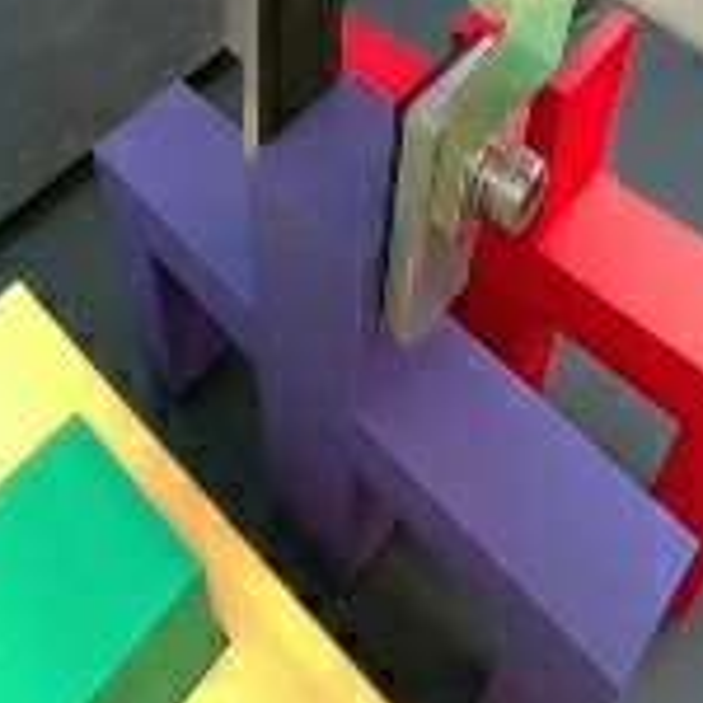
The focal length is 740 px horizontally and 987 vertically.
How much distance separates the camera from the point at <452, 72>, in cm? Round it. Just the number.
13

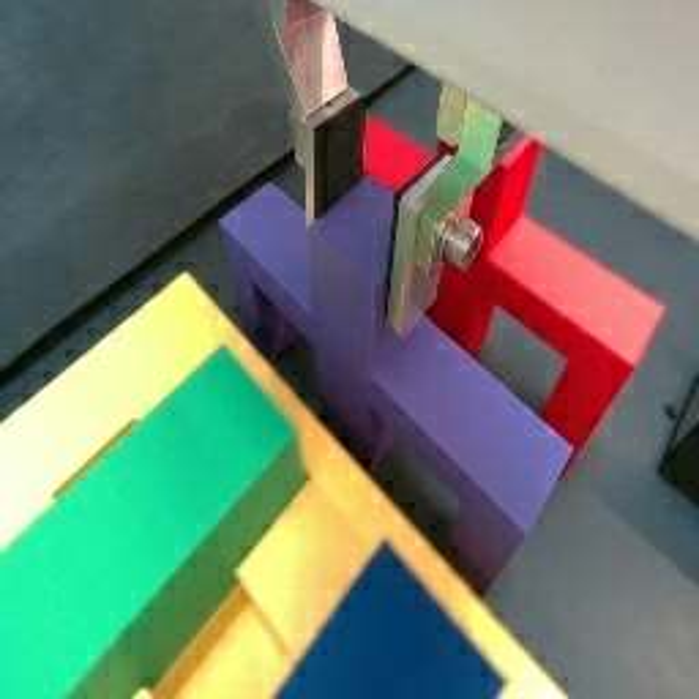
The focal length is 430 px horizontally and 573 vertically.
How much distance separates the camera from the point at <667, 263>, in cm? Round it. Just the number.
27

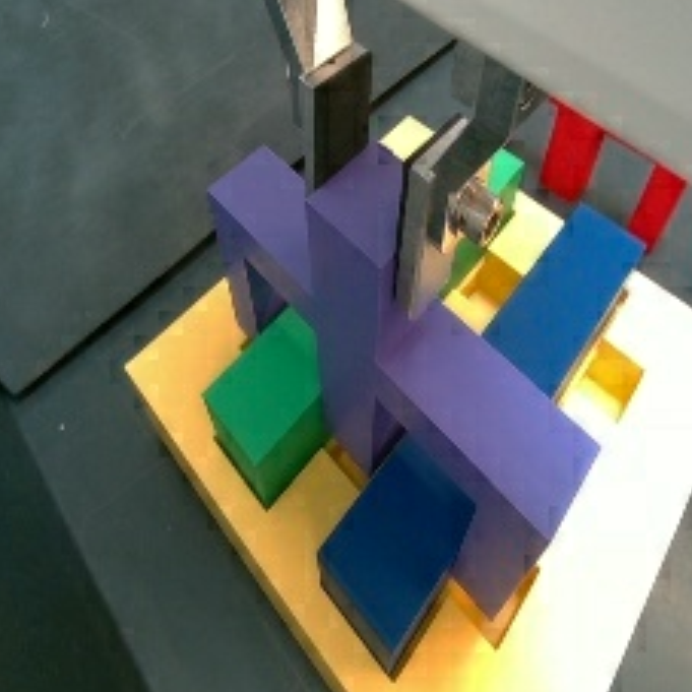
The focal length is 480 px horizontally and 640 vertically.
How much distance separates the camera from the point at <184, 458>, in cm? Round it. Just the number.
22

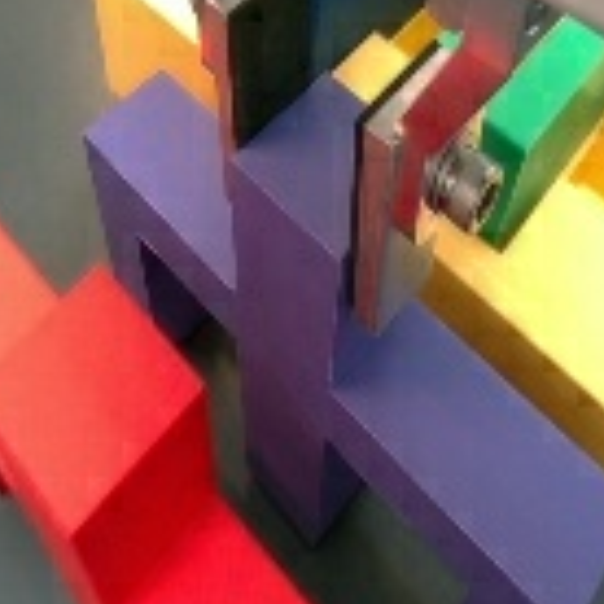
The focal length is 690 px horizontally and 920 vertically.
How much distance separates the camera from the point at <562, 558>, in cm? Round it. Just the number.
15

